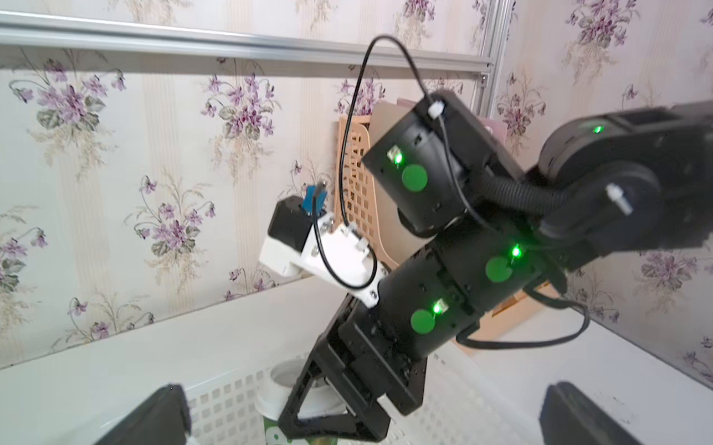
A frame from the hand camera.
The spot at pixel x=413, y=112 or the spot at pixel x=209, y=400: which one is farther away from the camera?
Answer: the spot at pixel x=209, y=400
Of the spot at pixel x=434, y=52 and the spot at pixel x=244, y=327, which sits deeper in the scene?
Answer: the spot at pixel x=434, y=52
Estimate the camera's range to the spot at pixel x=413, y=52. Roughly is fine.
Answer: about 690 millimetres
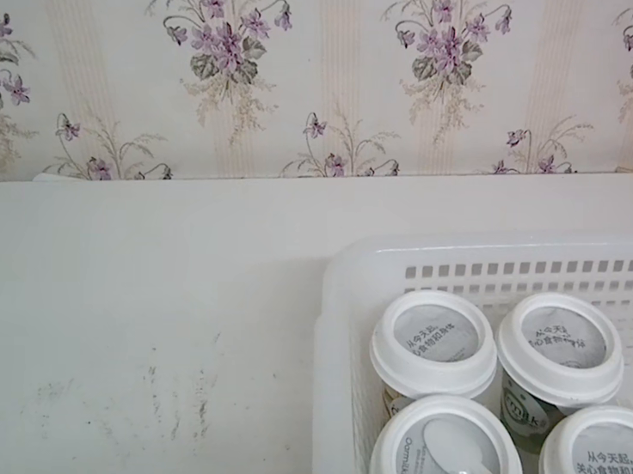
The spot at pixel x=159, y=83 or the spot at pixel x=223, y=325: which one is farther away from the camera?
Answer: the spot at pixel x=159, y=83
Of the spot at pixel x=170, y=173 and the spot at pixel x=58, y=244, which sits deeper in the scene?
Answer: the spot at pixel x=170, y=173
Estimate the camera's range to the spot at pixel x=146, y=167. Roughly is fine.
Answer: about 618 millimetres
